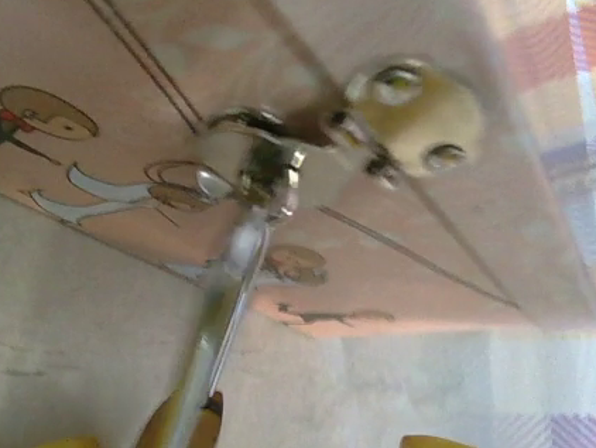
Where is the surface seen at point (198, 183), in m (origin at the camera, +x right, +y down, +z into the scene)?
(-0.015, -0.006, 0.085)

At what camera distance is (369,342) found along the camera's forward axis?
228 millimetres

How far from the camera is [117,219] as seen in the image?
10.4cm

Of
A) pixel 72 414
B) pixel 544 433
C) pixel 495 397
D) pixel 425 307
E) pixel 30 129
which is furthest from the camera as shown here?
pixel 544 433

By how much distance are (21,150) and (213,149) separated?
0.101ft

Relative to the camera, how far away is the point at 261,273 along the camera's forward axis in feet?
0.41

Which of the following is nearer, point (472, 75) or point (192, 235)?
point (472, 75)

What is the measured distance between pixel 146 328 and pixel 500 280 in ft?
0.25

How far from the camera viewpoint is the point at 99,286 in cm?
11.4

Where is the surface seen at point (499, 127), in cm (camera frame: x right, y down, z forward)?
(2.2, -1.1, 6.4)

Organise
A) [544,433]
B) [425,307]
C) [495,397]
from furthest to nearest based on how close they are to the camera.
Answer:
1. [544,433]
2. [495,397]
3. [425,307]

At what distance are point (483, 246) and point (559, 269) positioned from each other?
19 mm

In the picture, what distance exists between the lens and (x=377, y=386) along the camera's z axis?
0.23 meters

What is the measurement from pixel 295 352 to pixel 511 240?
98 millimetres

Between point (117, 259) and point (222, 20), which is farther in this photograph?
point (117, 259)

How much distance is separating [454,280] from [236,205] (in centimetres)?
5.1

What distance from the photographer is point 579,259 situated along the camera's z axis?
0.344 ft

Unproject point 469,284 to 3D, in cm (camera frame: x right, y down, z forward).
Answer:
(3.5, 1.3, 11.8)

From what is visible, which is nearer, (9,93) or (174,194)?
(9,93)

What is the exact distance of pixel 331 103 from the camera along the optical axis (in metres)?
0.06

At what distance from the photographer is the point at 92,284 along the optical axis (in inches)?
4.43

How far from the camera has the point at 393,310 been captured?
0.14 metres

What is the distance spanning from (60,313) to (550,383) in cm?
66.4
